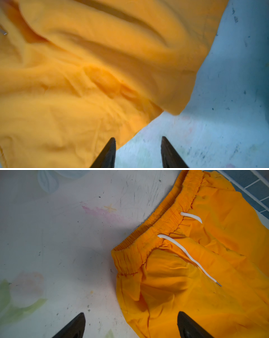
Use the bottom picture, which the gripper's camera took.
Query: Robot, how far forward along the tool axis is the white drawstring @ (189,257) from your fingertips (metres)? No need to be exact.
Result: Roughly 0.11 metres.
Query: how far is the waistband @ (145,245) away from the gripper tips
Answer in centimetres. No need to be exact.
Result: Roughly 11 centimetres.
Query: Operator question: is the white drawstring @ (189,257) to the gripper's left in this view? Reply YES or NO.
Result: NO.
